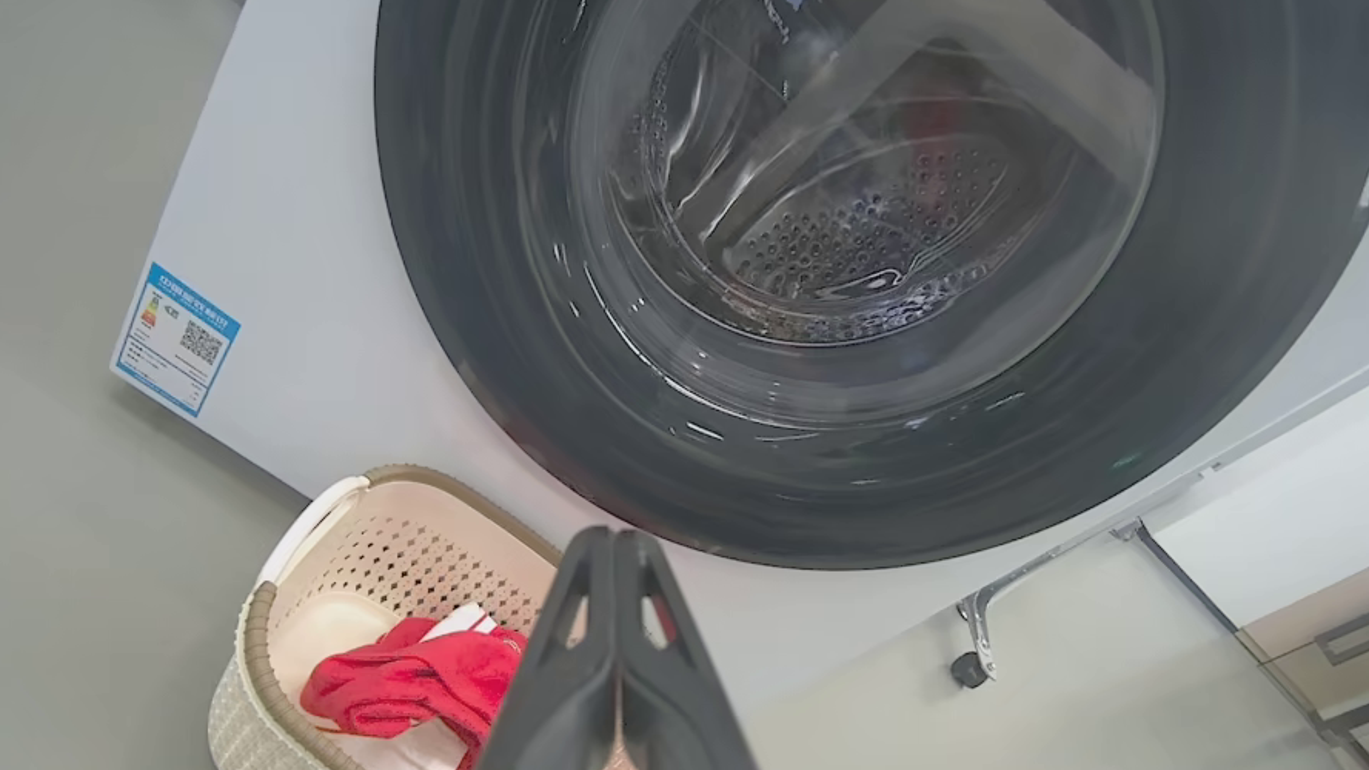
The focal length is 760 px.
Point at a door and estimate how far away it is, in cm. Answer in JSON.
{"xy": [481, 265], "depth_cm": 40.4}
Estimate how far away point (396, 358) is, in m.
0.480
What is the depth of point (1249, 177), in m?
0.320
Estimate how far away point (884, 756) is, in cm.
90.9
